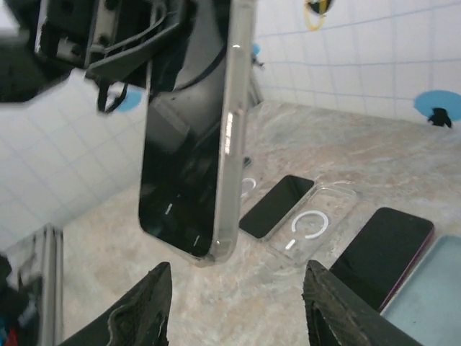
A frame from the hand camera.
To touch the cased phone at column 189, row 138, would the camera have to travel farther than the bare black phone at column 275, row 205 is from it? no
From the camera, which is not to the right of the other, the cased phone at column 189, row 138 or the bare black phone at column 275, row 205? the cased phone
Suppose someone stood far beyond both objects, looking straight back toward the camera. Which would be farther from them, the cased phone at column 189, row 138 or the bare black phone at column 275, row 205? the cased phone
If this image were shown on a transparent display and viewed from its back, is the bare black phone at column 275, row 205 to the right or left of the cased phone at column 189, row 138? left
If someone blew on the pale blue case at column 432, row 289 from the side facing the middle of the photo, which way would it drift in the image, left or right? right
